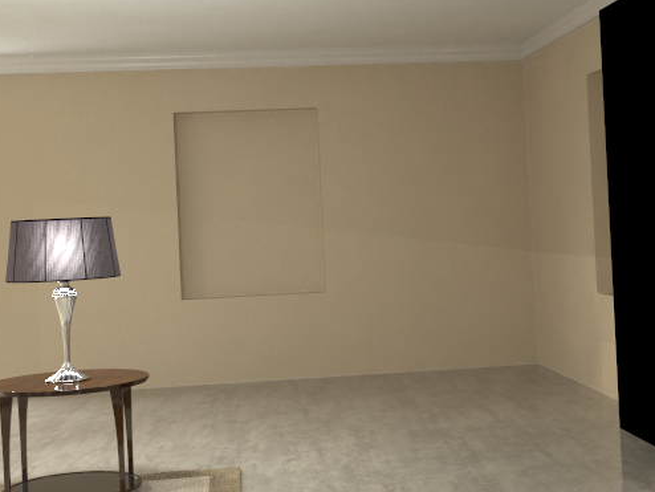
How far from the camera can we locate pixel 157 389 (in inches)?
328

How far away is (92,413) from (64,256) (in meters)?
2.79

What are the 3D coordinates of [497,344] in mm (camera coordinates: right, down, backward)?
(1249, 717, -8591)

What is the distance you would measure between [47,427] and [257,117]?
280cm

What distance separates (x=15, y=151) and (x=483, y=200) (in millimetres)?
3355

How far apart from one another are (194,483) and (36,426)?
2141 mm

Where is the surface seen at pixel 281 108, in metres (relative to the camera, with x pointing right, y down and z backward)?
(-0.33, -0.99, -8.44)

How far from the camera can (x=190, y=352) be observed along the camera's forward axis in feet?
27.6

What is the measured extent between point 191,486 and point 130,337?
11.0ft

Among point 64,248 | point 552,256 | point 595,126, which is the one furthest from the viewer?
point 552,256

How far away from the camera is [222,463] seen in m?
5.65

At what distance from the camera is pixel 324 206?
8472 mm

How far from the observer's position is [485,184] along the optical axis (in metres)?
8.57

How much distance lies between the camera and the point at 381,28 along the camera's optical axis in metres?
7.63

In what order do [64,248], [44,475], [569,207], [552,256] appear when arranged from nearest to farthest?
[64,248]
[44,475]
[569,207]
[552,256]

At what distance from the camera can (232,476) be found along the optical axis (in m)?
5.28

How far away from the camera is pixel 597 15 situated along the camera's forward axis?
21.9 feet

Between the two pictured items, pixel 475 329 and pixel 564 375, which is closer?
pixel 564 375

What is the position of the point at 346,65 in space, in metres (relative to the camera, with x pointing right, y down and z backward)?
(0.14, -1.31, -8.46)

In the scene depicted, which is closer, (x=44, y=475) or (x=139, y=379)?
(x=139, y=379)

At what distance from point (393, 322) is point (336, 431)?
2292 millimetres

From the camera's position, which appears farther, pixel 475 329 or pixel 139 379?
pixel 475 329

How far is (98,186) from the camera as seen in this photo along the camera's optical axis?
834 centimetres
